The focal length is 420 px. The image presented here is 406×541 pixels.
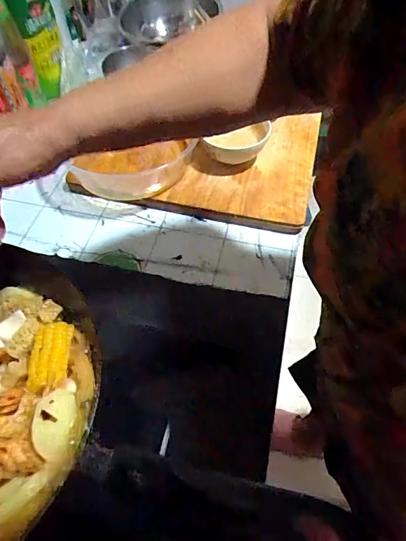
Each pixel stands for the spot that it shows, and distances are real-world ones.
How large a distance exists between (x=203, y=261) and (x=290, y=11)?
1.191 feet

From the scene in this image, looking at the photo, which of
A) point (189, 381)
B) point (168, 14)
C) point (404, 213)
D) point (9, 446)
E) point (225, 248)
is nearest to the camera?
point (404, 213)

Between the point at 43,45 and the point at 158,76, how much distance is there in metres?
0.553

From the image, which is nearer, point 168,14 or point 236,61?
point 236,61

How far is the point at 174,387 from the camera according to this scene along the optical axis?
1.743 feet

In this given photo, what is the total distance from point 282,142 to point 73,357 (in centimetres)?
52.2

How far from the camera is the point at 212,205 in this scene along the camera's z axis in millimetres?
655

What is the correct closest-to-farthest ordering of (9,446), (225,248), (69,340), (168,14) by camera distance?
1. (9,446)
2. (69,340)
3. (225,248)
4. (168,14)

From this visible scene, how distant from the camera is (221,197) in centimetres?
66.0

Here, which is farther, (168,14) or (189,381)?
(168,14)

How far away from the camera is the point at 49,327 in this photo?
1.365 ft

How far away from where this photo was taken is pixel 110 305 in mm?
567

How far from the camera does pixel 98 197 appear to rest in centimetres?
68.8

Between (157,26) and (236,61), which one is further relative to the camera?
(157,26)

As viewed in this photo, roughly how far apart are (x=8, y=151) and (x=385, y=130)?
10.38 inches

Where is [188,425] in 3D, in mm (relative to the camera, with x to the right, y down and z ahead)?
(-18, 185, 514)

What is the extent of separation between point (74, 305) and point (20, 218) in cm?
20.3

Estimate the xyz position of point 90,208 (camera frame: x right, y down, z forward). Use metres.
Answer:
(-0.185, -0.102, 0.690)

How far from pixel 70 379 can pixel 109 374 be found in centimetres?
14.9

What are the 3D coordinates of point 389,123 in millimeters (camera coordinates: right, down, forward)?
(102, -81, 231)

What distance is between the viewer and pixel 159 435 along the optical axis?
505 millimetres

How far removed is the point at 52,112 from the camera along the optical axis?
0.336m

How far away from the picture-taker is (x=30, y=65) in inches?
29.87
